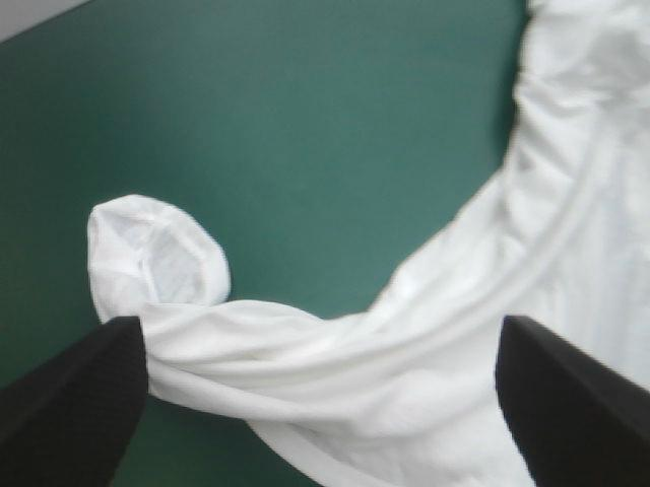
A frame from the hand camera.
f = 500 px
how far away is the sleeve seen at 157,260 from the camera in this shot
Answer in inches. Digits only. 13.9
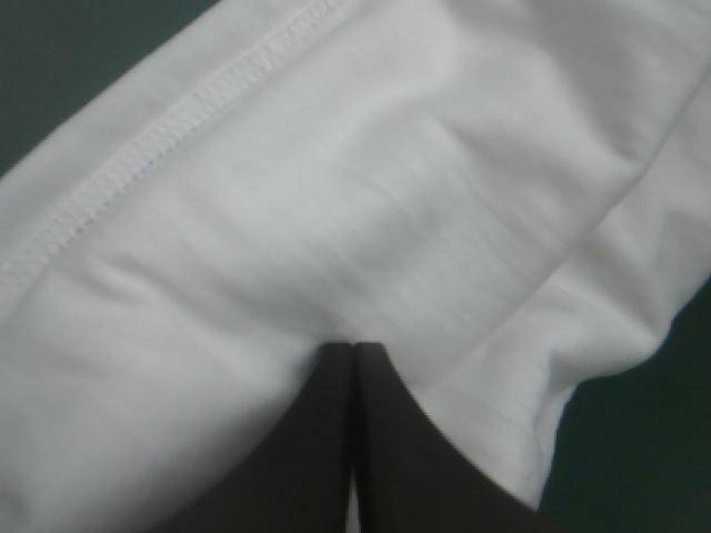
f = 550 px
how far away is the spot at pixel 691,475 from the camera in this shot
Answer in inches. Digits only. 6.9
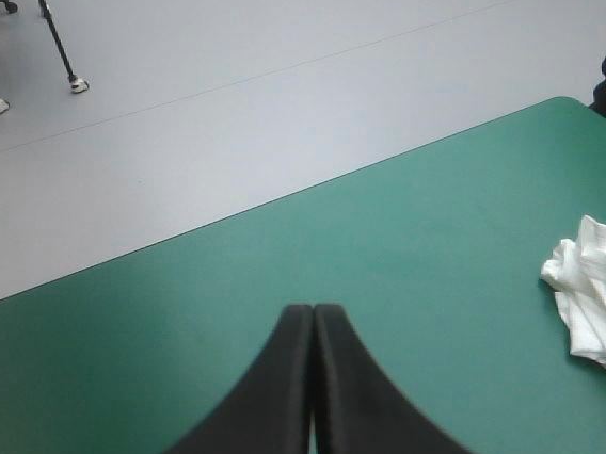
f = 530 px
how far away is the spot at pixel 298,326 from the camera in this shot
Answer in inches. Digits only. 4.1
